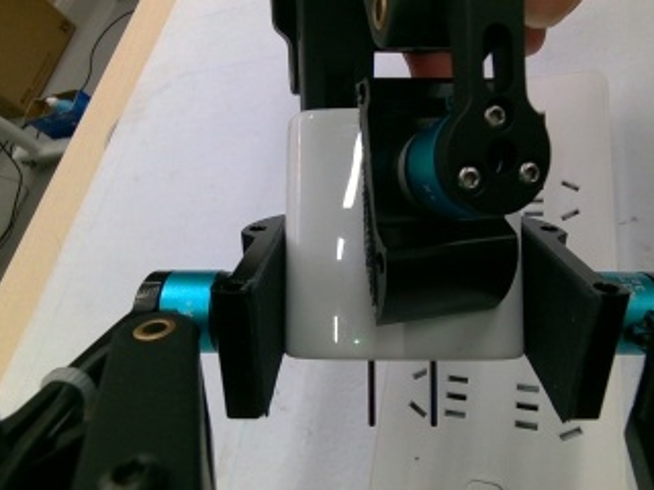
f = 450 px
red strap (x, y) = can't see any red strap
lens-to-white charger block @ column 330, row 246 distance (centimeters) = 8.0
